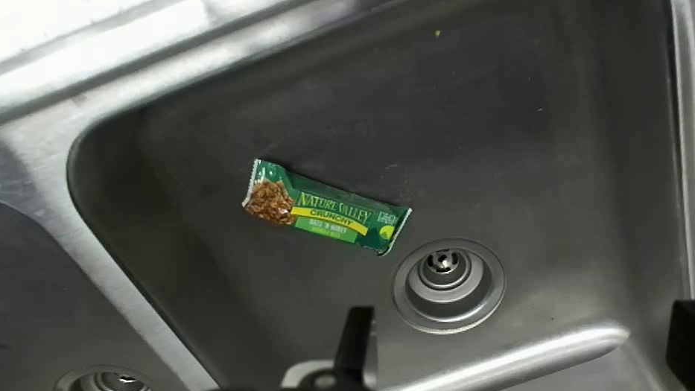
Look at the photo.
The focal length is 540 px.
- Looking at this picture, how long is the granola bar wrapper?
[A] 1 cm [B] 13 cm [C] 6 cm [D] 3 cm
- B
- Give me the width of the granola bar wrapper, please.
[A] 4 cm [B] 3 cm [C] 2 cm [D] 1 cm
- A
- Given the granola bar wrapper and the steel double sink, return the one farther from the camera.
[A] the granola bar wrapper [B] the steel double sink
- A
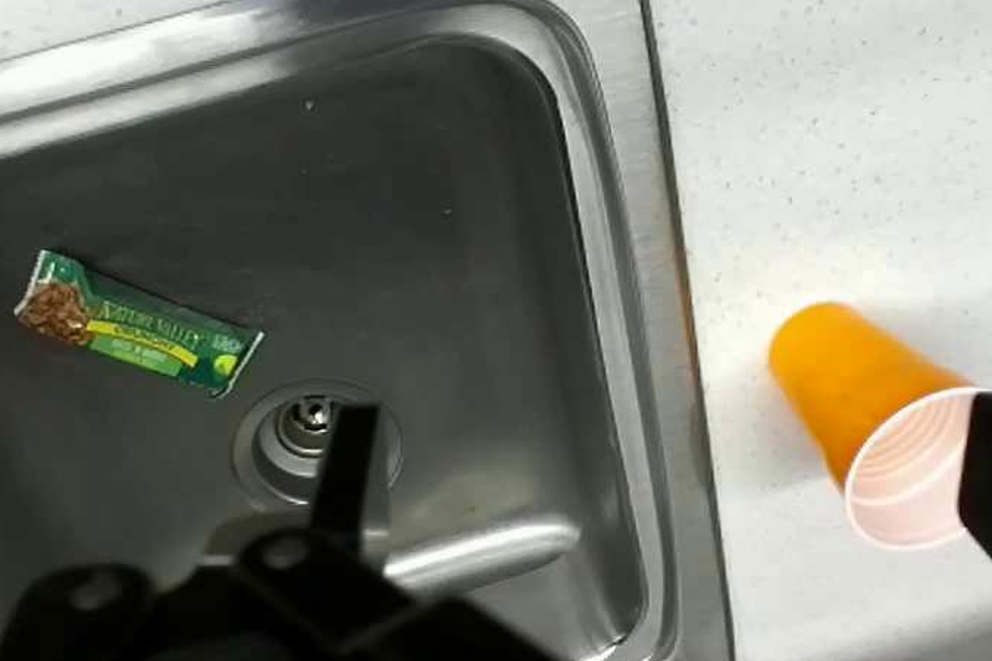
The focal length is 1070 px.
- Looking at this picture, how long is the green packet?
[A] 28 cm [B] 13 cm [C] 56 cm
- B
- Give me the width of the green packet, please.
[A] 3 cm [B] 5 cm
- B
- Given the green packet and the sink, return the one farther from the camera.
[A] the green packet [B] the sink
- A
